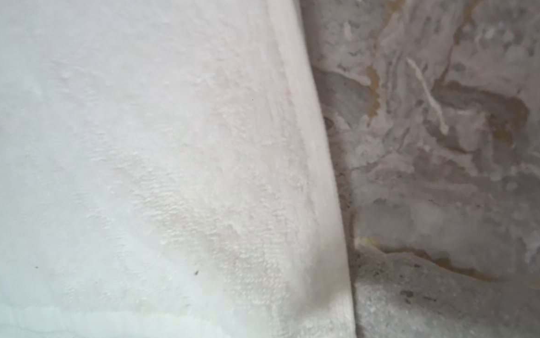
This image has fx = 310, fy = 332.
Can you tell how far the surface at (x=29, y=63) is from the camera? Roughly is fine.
Roughly 14cm from the viewpoint.
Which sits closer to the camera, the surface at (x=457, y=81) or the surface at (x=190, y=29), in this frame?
Pretty sure it's the surface at (x=457, y=81).
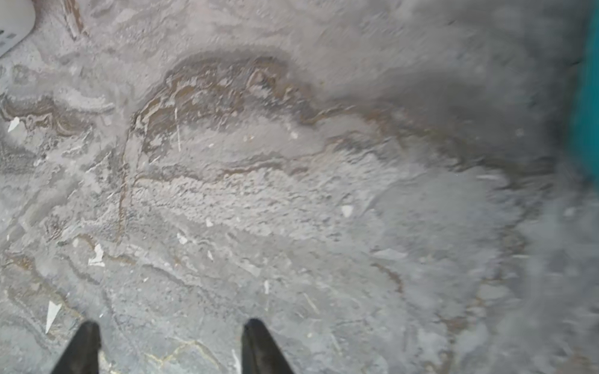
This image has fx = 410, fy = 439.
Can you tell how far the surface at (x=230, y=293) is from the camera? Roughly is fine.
Roughly 24cm from the viewpoint.
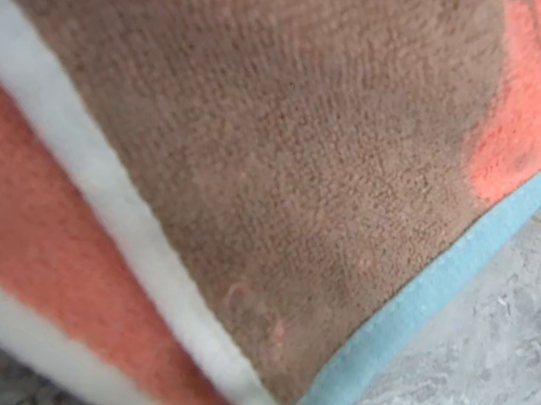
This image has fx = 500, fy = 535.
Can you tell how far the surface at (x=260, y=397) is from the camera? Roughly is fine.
Roughly 10cm from the viewpoint.
